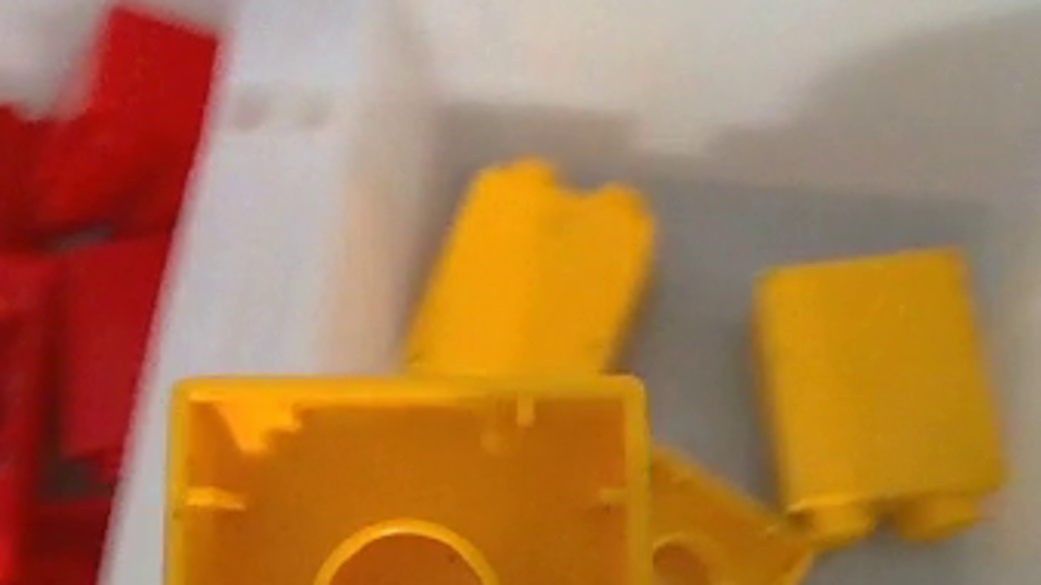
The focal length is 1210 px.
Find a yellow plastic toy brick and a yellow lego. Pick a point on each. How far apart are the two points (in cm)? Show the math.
Yellow plastic toy brick: at (870, 346), depth ≈ 18.9 cm
Yellow lego: at (540, 272), depth ≈ 20.2 cm
Difference in the image plane ≈ 5.2 cm
Depth difference = 20.2 - 18.9 = 1.3 cm
Straight-line distance = √(difference in the image plane² + depth difference²) = √(5.2² + 1.3²) = 5.4 cm
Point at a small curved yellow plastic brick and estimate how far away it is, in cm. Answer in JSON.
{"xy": [731, 561], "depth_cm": 19.0}
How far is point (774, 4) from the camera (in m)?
0.167
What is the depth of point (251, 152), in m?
0.169
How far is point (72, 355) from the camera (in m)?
0.211
